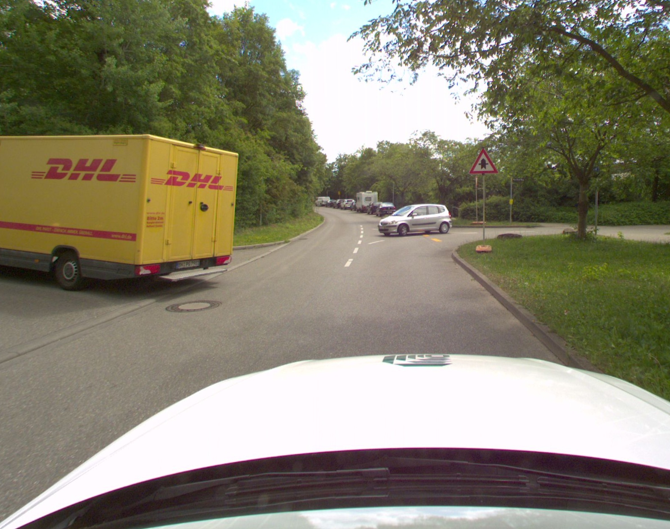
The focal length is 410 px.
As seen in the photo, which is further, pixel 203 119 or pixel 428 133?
pixel 428 133

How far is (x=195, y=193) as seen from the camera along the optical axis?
7815 mm

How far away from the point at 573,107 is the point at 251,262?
8.78 m

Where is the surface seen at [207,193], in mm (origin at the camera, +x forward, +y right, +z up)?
(8011, -2273, 1326)

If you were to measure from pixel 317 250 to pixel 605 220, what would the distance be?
18.0 meters

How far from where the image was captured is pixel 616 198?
23420 millimetres

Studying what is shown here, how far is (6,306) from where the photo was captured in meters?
7.17

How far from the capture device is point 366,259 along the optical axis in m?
11.5

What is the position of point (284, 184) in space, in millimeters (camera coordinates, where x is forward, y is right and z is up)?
(22422, -2565, 4281)

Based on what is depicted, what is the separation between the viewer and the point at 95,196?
25.4ft

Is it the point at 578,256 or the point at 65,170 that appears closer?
the point at 65,170

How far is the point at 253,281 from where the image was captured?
29.9ft

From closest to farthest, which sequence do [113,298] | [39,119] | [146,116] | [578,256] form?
[113,298]
[578,256]
[39,119]
[146,116]

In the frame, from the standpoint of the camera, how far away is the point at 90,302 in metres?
7.37

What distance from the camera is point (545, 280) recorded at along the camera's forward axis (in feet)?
22.0

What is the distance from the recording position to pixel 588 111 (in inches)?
238

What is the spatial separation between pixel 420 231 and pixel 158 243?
1630 cm

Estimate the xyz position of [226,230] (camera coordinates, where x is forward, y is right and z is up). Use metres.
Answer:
(8.60, -2.04, 0.70)

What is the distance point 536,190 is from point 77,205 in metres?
26.8

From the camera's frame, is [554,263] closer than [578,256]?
Yes

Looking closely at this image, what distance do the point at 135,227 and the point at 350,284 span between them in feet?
12.2

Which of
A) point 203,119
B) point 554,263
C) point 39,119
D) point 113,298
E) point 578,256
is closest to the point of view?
point 113,298

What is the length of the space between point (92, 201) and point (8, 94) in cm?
1034
